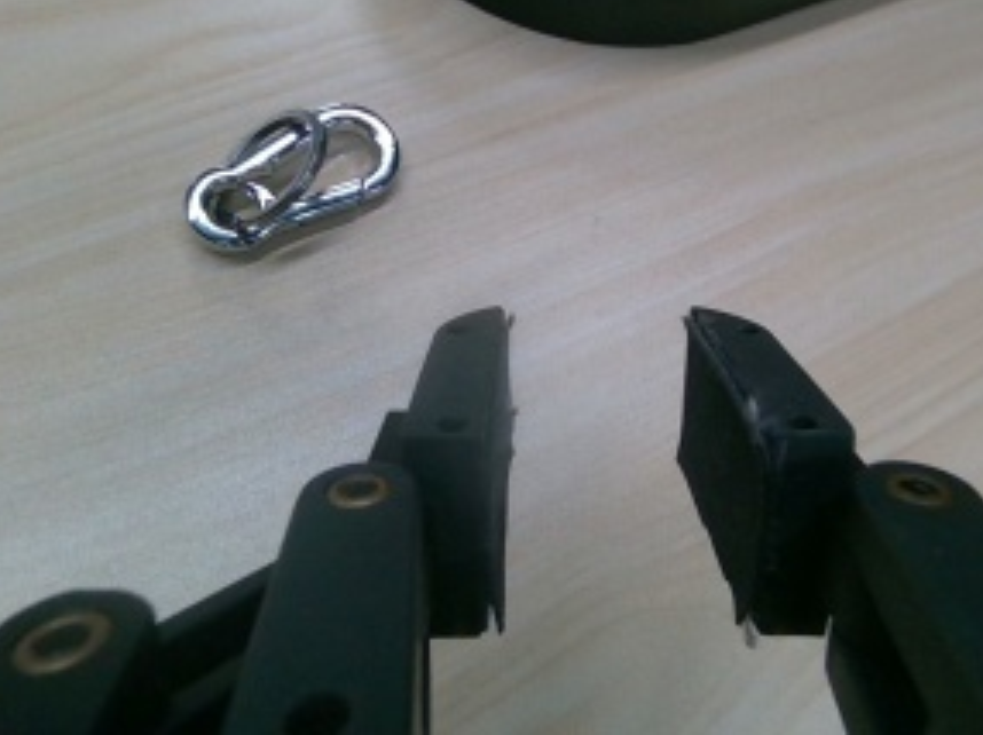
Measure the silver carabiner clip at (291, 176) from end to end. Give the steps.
True size ≈ 4.7 cm
Opposite edges: (187, 217), (392, 138)
Apparent size = √((392 − 187)² + (217 − 138)²) = 220 px
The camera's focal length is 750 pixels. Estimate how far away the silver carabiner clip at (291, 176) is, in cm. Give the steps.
Depth = focal length × true size / apparent size = 750 × 4.7 / 220 = 16.0 cm
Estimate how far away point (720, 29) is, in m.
0.21
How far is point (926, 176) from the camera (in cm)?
20.7
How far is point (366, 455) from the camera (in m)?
0.15
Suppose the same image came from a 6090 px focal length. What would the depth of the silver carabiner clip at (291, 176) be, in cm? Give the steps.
Depth = focal length × true size / apparent size = 6090 × 4.7 / 220 = 130.1 cm
